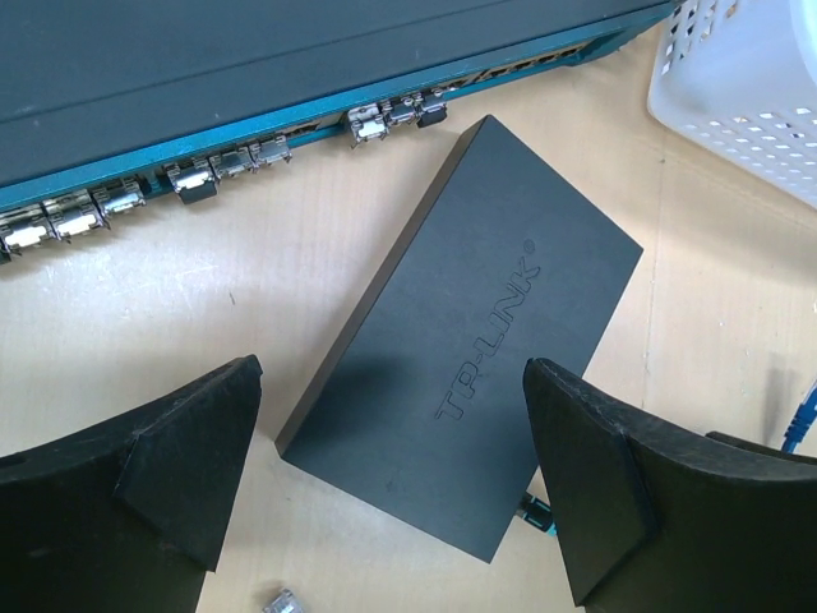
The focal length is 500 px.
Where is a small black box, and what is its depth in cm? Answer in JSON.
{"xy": [506, 271], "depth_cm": 20.7}
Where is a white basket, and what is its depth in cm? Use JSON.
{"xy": [733, 86], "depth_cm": 20.5}
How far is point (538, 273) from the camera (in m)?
0.212
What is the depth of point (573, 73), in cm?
24.8
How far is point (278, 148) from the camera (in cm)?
17.7
